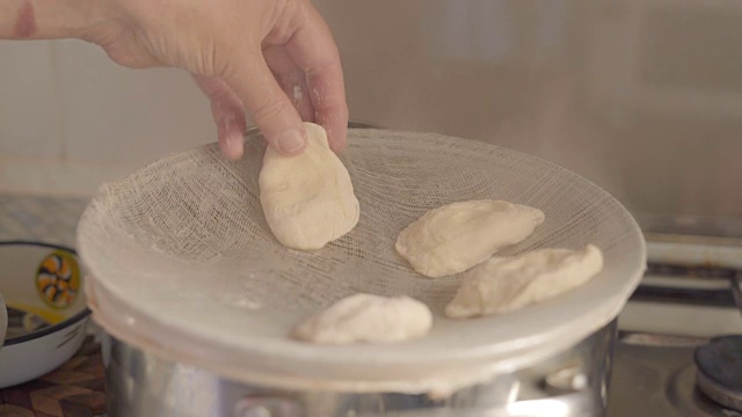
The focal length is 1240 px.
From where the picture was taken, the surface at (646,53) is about 90 cm away.
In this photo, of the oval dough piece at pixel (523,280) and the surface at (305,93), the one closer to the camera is the oval dough piece at pixel (523,280).
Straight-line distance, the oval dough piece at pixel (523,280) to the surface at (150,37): 24 cm.
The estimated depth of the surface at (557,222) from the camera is 73 cm.
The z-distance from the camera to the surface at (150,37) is 67 cm.
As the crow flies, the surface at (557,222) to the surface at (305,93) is 19 cm.
